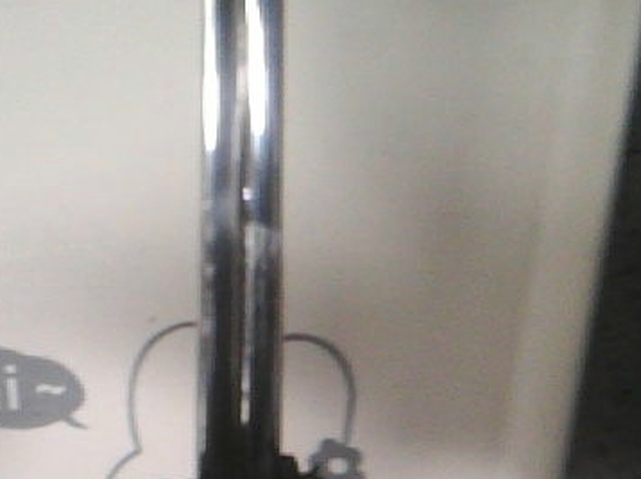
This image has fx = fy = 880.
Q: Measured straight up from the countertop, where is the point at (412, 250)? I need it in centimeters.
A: 0.0
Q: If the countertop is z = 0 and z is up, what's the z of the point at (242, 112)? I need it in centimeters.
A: 7.1
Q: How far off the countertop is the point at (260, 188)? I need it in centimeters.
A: 7.1
